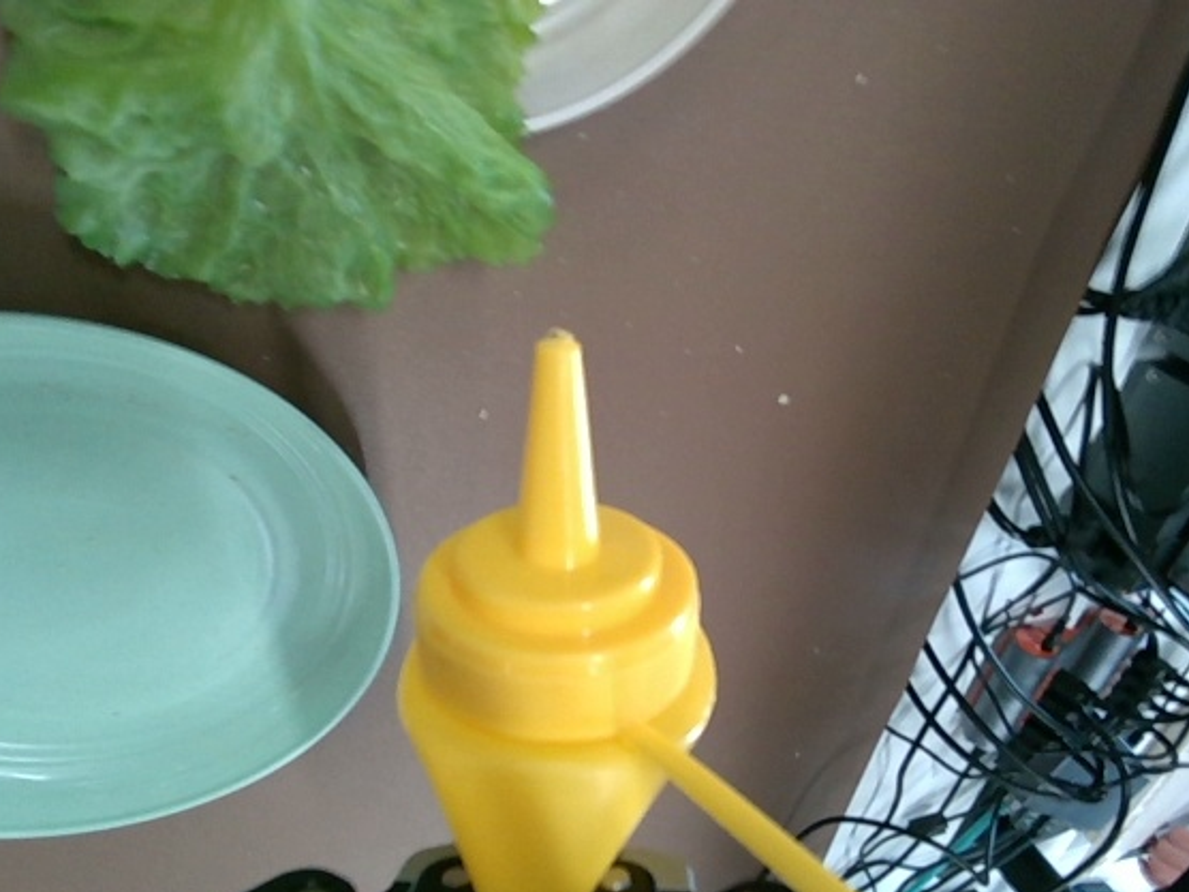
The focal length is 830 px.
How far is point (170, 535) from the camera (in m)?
0.27
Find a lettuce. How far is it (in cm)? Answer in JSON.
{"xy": [276, 142], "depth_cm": 18.6}
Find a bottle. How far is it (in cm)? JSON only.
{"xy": [550, 642], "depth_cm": 10.3}
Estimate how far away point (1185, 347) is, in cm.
40.1
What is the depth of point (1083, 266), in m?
0.37
